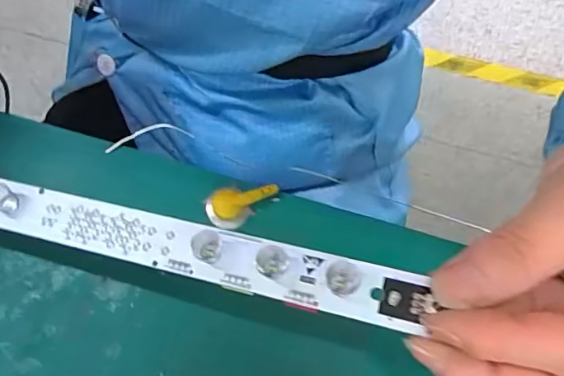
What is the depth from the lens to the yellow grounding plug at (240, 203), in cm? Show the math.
Edge pixels: (206, 199), (277, 194)
Physical size across the view ≈ 4.1 cm
Size in the image = sqrt((277 - 206)^2 + (199 - 194)^2) = 71 px
Focal length ≈ 500 px
Distance = focal length * physical size / size in the image = 500 * 4.1 / 71 = 28.9 cm
